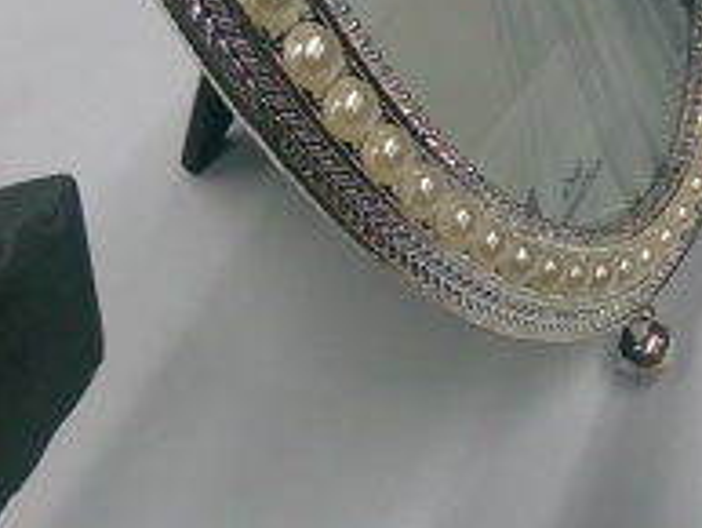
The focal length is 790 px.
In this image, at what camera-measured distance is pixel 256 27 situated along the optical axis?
0.085 metres

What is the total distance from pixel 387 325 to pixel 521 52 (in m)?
0.073

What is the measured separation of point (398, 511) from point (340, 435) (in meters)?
0.020

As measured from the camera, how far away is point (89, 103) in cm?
23.4

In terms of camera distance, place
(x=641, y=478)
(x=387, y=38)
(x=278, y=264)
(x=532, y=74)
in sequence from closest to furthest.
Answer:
(x=387, y=38)
(x=532, y=74)
(x=641, y=478)
(x=278, y=264)

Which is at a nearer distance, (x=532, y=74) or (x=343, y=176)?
(x=343, y=176)

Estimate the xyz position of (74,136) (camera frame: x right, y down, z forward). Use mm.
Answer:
(-77, -36, 227)

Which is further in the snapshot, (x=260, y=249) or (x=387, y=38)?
(x=260, y=249)

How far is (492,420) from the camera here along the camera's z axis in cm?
15.5

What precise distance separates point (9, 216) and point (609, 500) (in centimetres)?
11.2

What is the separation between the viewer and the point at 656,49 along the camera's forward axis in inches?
5.66

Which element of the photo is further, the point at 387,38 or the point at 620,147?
the point at 620,147

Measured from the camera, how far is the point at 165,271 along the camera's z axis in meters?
0.193

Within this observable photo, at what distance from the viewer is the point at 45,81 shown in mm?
244

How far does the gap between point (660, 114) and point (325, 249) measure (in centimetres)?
8.1

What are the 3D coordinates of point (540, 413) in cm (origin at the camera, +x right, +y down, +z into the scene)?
(3.7, 2.9, 15.4)

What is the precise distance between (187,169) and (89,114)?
0.043 meters

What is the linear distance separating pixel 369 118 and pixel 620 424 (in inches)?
3.49

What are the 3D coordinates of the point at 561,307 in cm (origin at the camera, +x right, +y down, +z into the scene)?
(3.4, 0.7, 12.5)

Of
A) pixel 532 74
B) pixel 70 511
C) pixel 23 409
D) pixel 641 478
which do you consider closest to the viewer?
pixel 23 409

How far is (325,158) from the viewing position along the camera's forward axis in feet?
0.302

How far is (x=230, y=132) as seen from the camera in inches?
8.50

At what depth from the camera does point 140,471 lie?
0.166 m
